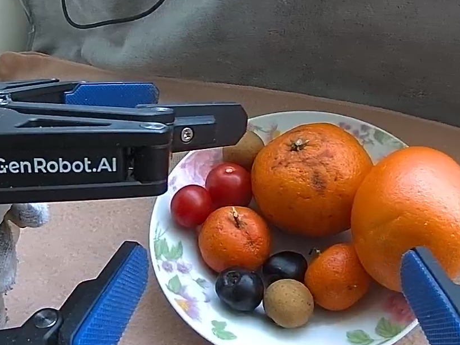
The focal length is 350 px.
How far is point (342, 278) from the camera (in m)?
0.16
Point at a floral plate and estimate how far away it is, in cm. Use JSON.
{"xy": [333, 338], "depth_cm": 14.9}
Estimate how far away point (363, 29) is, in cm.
23.1
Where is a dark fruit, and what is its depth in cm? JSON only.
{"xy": [240, 287], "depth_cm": 16.2}
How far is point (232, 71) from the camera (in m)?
0.30
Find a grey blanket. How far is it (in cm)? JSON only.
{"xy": [434, 7], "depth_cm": 19.9}
